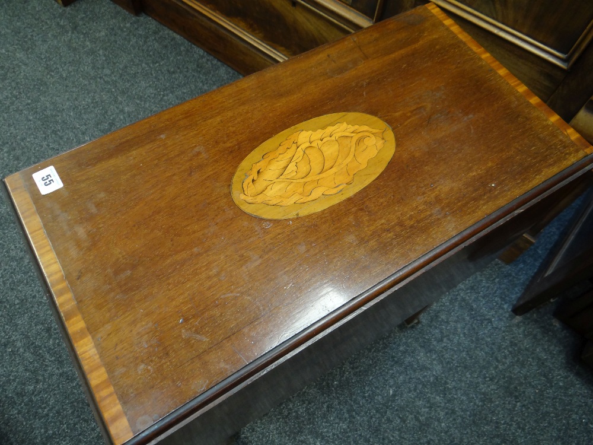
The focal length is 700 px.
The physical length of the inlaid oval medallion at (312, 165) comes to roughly 145 millimeters.
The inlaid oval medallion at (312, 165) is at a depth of 586 millimeters.
